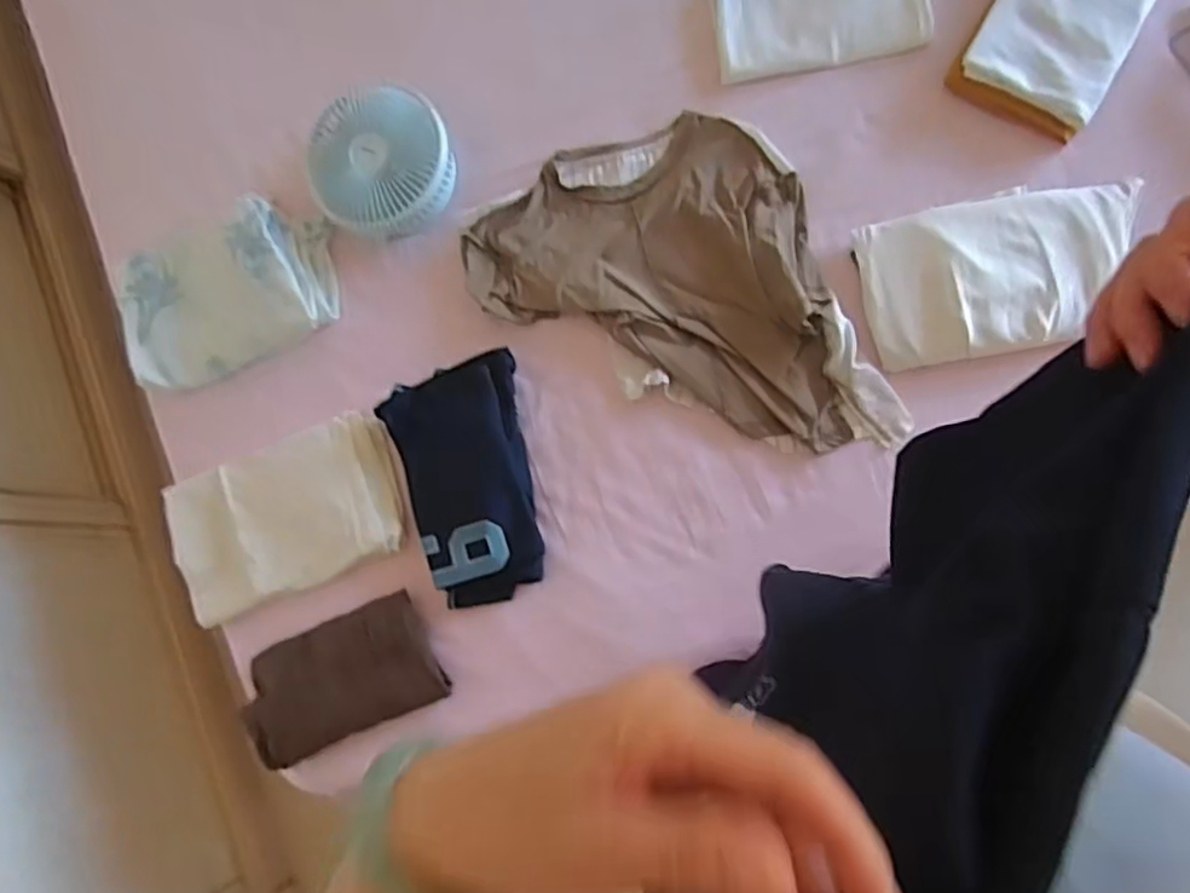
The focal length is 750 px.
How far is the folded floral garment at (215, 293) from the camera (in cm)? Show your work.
Opposite edges: (125, 345), (330, 242)
Actual size ~ 29.6 cm
Apparent size = sqrt((330 - 125)**2 + (345 - 242)**2) = 229 px
Depth = focal length * actual size / apparent size = 750 * 29.6 / 229 = 96.9 cm
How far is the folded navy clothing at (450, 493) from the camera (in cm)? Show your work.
Opposite edges: (434, 373), (512, 598)
Actual size ~ 29.0 cm
Apparent size = sqrt((512 - 434)**2 + (598 - 373)**2) = 238 px
Depth = focal length * actual size / apparent size = 750 * 29.0 / 238 = 91.4 cm
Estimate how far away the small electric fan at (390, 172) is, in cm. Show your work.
Opposite edges: (382, 85), (382, 240)
Actual size ~ 19.1 cm
Apparent size = 240 - 85 = 155 px
Depth = focal length * actual size / apparent size = 750 * 19.1 / 155 = 92.4 cm
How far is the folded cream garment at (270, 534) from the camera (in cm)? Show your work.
Opposite edges: (174, 561), (399, 469)
Actual size ~ 30.9 cm
Apparent size = sqrt((399 - 174)**2 + (561 - 469)**2) = 243 px
Depth = focal length * actual size / apparent size = 750 * 30.9 / 243 = 95.4 cm
